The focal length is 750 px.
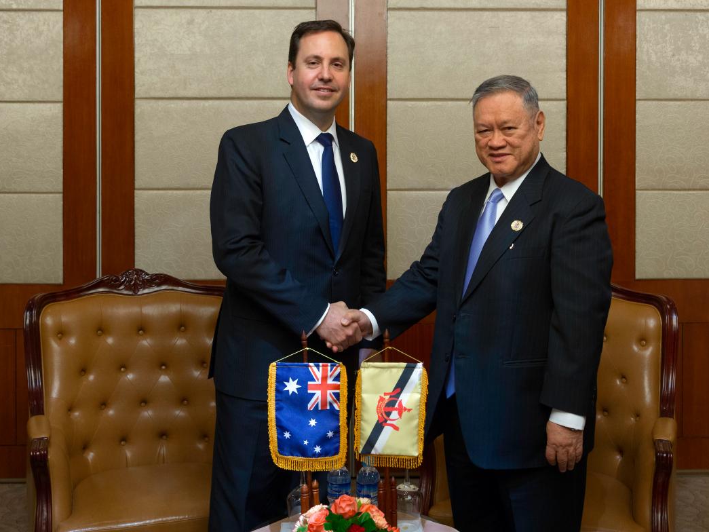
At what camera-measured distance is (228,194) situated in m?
2.29

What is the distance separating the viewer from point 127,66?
3540mm

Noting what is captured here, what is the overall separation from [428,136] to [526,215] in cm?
169

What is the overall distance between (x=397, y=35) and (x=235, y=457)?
2.19 metres

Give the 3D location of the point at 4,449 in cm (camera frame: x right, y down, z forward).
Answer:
(-170, 89, 365)

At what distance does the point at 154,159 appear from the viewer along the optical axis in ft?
11.7

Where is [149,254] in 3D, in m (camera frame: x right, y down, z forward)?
(-0.98, -0.05, 3.61)

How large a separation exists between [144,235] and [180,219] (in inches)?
7.3

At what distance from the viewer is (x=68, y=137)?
3.54 m

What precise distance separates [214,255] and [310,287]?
312 millimetres

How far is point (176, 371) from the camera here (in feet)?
9.95

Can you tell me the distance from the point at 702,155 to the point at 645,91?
0.43m

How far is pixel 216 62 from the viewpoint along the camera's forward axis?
11.7 feet

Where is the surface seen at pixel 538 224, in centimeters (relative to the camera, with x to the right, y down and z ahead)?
(49, -11, 198)

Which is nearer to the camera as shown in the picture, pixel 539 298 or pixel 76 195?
pixel 539 298

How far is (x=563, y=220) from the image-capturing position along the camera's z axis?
195 centimetres

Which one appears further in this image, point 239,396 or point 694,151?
point 694,151

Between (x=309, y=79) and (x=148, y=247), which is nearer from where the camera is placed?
(x=309, y=79)

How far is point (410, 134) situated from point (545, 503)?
208 centimetres

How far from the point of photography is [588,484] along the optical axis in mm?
2682

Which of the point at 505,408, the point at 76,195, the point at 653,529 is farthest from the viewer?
the point at 76,195

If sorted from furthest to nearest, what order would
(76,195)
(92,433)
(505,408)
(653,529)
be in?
(76,195)
(92,433)
(653,529)
(505,408)

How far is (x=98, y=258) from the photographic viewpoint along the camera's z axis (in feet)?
11.8
